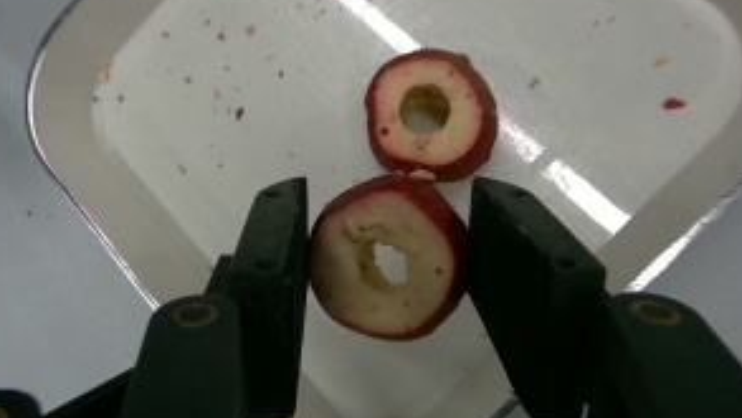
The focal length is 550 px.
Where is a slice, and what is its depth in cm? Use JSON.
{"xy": [391, 221], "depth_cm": 8.3}
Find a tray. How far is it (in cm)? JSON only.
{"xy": [631, 11], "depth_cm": 12.9}
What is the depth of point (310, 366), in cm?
13.9
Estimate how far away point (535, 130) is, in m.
0.131
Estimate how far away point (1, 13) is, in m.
0.184
